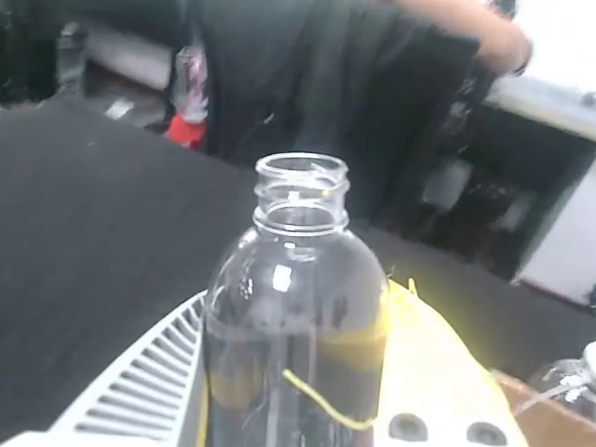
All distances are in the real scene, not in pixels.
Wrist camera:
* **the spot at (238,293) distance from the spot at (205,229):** 33.6 centimetres
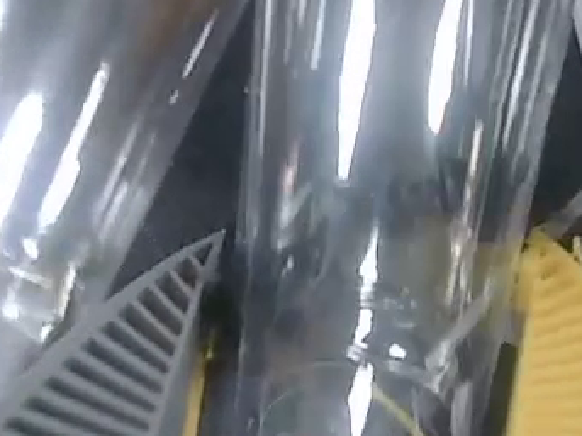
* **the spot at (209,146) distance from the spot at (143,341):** 4.7 centimetres
